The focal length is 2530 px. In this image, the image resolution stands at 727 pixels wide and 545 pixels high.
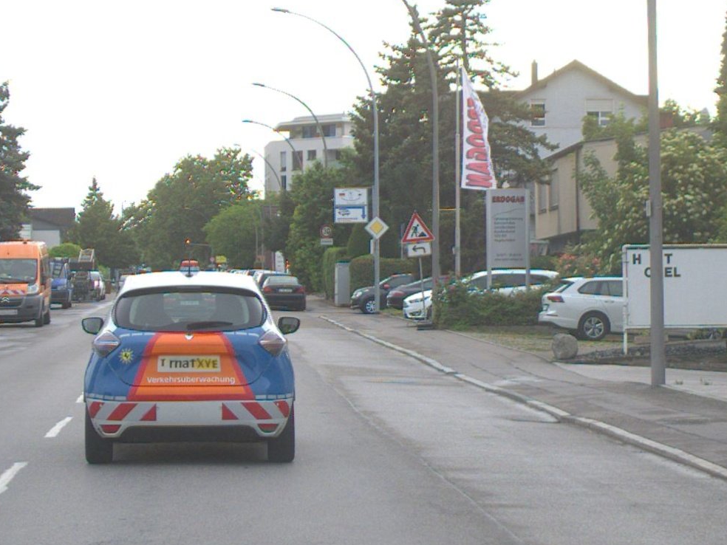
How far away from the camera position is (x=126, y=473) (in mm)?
19354

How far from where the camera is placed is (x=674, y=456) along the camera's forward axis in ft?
72.7

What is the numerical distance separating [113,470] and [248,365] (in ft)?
4.37

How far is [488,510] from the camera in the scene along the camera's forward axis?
16514 millimetres

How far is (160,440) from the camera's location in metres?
19.4

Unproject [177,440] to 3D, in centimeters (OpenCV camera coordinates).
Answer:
(-143, 129, 1944)

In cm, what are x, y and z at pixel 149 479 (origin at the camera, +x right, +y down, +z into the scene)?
(-160, 155, 1894)

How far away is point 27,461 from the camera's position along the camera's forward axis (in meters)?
20.5

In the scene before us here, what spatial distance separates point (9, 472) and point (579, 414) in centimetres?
1012

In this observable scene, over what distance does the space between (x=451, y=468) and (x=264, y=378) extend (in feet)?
5.52

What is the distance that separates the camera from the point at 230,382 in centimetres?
1952

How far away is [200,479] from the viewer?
1883 cm

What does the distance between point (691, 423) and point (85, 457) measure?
697cm

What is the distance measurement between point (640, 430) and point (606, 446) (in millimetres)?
1637

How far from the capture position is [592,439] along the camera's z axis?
23.9 meters

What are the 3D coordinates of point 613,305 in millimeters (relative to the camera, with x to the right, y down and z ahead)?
(5573, 737, 56774)

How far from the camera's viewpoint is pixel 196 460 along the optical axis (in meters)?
20.3
